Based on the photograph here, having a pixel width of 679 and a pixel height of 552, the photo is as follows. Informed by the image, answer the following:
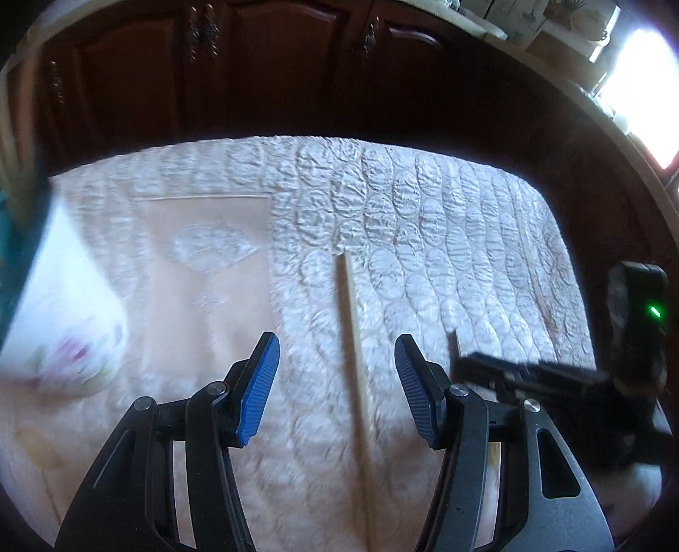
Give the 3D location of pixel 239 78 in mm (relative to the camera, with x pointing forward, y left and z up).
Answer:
(491, 245, 508)

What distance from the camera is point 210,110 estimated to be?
54.2 cm

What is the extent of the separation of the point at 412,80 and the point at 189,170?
0.786 metres

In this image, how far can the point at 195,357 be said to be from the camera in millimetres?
151

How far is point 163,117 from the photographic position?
1.613 ft

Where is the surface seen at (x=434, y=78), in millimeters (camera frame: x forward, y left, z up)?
(622, -322, 646)

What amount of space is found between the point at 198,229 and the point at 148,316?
0.250 ft

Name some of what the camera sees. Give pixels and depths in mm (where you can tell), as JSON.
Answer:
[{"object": "quilted white cloth", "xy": [382, 221], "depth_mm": 217}, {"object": "pale wooden chopstick", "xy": [355, 340], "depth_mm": 184}, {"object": "bright window", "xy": [649, 85]}]

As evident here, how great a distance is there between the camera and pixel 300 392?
0.517 ft

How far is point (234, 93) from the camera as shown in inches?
20.65

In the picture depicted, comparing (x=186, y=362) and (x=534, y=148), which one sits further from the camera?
(x=534, y=148)

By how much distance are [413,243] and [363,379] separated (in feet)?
0.416

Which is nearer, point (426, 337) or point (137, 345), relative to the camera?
point (137, 345)

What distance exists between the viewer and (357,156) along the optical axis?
8.15 inches

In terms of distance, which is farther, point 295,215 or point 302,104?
point 302,104

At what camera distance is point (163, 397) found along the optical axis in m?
0.132

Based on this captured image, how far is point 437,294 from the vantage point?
0.220 metres

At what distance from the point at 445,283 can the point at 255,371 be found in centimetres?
18.9
